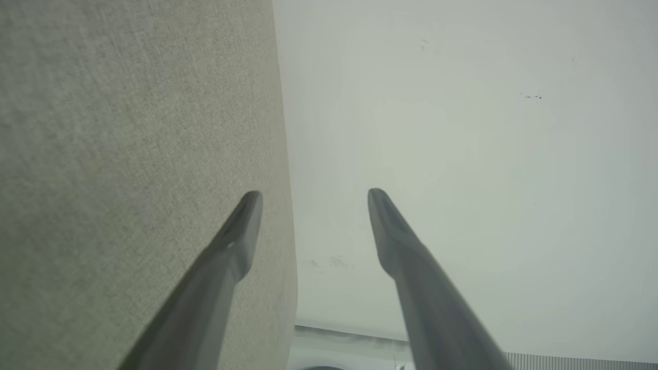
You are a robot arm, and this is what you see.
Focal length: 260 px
- the point at (227, 255) camera depth (inches): 3.0
- the point at (40, 147) camera depth (inches): 3.4
- the point at (314, 237) camera depth (inches): 34.5
- the point at (252, 43) camera depth (inches): 9.2
- the point at (285, 205) camera depth (inches): 14.6
- the point at (353, 283) camera depth (inches): 39.2
- estimated depth of the point at (54, 162) (inches): 3.6
